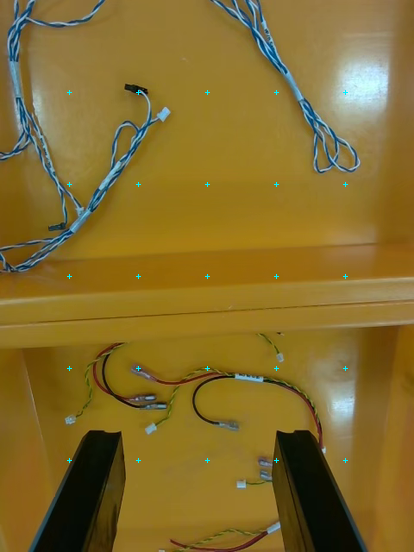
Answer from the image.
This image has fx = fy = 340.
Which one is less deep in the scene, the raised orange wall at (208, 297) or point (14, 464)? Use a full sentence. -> In the depth comparison of the raised orange wall at (208, 297) and point (14, 464), the closer one is the raised orange wall at (208, 297).
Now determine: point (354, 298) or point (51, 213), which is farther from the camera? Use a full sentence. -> As for point (354, 298) and point (51, 213), the farther away is point (51, 213).
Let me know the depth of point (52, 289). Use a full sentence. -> Seen from the camera, point (52, 289) lies at a depth of 7.8 in.
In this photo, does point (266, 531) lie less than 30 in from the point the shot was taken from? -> yes
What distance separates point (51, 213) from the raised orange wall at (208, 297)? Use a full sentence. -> The distance from point (51, 213) to the raised orange wall at (208, 297) is 5.1 in.
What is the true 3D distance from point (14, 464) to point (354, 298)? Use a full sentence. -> Measured in 3D, the distance from point (14, 464) to point (354, 298) is 10.5 in.
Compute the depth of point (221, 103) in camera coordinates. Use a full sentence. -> Seen from the camera, point (221, 103) lies at a depth of 8.6 in.
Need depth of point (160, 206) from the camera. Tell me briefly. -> In camera coordinates, point (160, 206) has a depth of 9.3 in.
